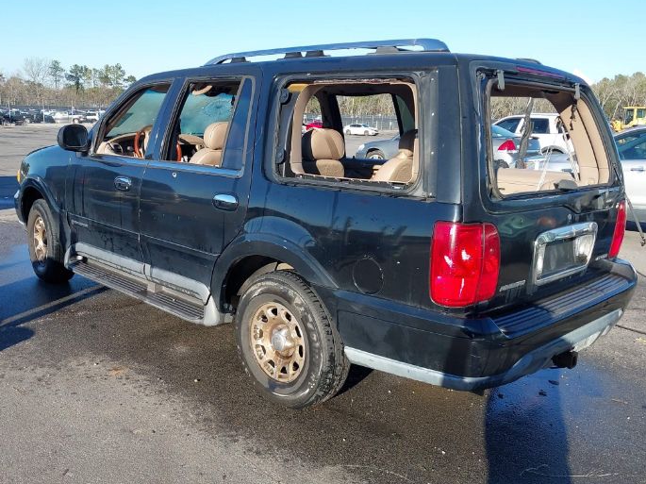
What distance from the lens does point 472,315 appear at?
2963 mm

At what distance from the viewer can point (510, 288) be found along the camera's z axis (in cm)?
315

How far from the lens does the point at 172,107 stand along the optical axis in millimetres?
4452

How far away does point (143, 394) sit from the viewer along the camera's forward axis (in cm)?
381

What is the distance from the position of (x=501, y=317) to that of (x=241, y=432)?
1.55 m

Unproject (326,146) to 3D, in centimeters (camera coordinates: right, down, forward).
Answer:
(2, -65, 420)

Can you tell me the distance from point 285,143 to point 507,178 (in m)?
1.54

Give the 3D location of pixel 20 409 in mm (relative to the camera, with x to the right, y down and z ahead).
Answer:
(-1781, 988, 3512)

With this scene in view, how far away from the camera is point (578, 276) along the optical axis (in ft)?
12.2

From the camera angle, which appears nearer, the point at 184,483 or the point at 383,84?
the point at 184,483

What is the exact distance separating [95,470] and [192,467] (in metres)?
0.48

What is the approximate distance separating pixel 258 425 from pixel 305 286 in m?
0.85

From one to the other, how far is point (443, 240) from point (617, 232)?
1.81 m

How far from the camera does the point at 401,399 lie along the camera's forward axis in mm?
3964

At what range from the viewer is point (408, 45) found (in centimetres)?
349

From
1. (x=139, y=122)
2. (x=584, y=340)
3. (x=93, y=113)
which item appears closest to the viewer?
(x=584, y=340)

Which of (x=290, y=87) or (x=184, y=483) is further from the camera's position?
(x=290, y=87)

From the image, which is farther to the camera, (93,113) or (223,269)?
(93,113)

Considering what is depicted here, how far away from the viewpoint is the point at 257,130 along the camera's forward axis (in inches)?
150

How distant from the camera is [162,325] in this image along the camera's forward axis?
506cm

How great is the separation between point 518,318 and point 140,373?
8.15 feet

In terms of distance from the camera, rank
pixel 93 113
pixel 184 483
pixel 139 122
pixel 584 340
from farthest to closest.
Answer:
pixel 93 113, pixel 139 122, pixel 584 340, pixel 184 483

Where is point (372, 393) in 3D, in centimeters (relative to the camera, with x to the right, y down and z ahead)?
(33, 99, 401)
